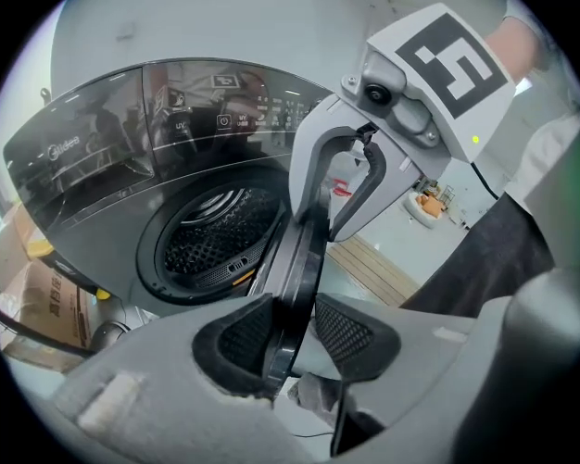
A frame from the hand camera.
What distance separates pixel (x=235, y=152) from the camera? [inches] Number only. 7.0
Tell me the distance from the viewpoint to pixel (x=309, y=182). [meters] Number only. 0.120
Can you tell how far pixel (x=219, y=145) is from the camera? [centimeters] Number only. 15.5
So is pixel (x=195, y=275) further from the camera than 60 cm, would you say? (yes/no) No
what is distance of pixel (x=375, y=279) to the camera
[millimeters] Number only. 1041
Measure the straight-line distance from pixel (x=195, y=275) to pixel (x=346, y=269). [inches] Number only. 40.4
